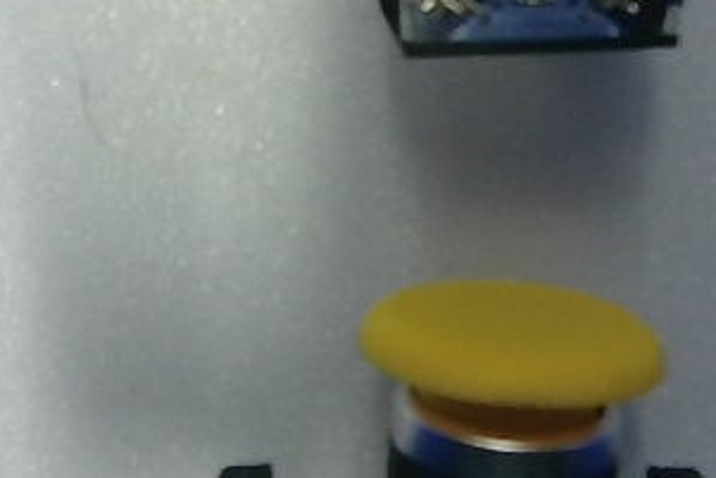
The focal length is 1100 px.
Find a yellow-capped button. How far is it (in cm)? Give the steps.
Location: (474, 338)
Edges: (362, 335), (661, 352)
Apparent size = √((661 − 362)² + (352 − 335)²) = 299 px
True size ≈ 3.8 cm
Distance = focal length × true size / apparent size = 1100 × 3.8 / 299 = 14.0 cm
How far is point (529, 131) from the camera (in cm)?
15.9
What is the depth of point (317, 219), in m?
0.160
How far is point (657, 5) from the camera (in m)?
0.129
